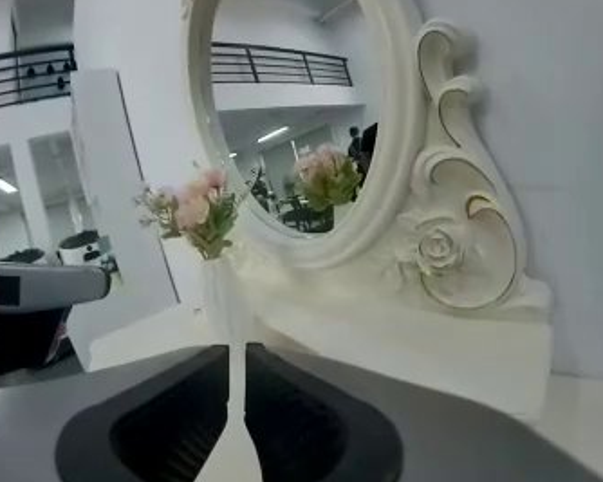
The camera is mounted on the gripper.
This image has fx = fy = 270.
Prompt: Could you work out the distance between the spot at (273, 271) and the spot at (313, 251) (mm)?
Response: 161 mm

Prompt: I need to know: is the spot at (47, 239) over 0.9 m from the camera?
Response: Yes

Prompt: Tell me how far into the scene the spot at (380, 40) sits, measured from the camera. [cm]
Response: 26.0 cm

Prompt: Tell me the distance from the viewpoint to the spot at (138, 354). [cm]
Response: 54.3 cm

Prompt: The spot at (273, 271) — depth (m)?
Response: 0.589 m

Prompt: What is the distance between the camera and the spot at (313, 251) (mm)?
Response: 458 mm

